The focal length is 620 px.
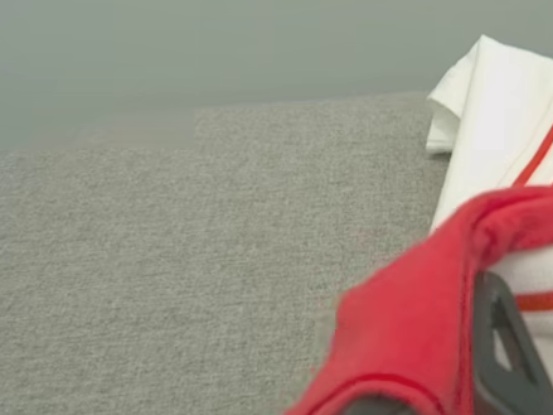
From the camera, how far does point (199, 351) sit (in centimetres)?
20.9

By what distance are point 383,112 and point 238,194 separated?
9.0cm

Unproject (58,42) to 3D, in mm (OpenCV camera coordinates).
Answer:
(-192, -149, 634)

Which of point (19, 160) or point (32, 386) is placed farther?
point (19, 160)

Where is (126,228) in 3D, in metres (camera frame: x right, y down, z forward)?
(-0.058, 0.009, 0.270)

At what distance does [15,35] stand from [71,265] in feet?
1.448

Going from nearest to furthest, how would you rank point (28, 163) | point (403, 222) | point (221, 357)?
1. point (221, 357)
2. point (403, 222)
3. point (28, 163)

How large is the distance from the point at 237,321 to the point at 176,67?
462 mm

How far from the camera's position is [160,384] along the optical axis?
20.3 centimetres

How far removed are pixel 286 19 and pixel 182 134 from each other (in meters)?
0.302

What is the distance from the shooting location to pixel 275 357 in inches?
7.79

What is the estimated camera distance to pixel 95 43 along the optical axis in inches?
24.85

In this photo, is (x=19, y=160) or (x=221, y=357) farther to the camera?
(x=19, y=160)

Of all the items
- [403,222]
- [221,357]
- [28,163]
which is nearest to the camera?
[221,357]

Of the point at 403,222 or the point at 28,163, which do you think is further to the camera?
the point at 28,163

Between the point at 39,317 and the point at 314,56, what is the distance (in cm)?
43.1

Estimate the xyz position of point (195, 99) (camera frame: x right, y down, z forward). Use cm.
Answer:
(-7.5, -10.6, 65.4)

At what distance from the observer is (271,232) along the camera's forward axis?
0.246 metres

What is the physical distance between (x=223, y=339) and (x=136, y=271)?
0.175 ft

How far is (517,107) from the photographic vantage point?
8.65 inches

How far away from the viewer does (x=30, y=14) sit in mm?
620

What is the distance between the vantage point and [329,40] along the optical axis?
59.9cm

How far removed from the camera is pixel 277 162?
288mm
